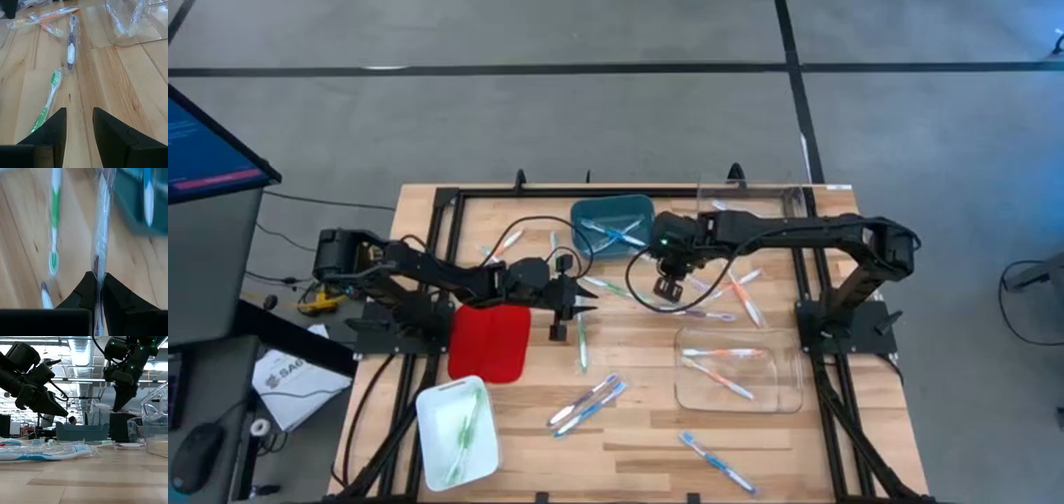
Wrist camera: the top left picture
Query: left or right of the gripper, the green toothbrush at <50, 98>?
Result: left
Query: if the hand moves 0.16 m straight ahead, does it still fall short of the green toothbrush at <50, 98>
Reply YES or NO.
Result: NO
